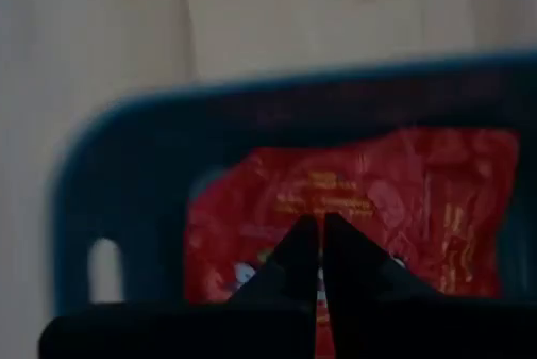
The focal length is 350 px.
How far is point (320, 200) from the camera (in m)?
0.125
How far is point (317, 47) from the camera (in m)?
0.145
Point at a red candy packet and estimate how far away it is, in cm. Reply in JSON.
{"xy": [417, 183], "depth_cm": 12.3}
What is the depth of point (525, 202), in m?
0.132
